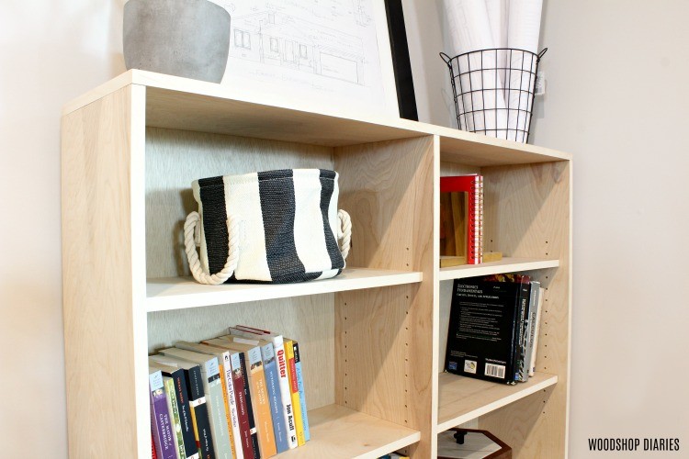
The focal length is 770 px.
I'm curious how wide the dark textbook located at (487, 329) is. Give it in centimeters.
21.1cm.
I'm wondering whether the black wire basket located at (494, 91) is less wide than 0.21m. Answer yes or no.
No.
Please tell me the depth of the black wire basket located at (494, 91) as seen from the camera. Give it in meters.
2.119m.
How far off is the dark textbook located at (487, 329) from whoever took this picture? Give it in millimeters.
2198mm.
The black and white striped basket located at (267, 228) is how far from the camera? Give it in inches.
59.1in.
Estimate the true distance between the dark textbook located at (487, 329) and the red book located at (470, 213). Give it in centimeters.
38.6cm.
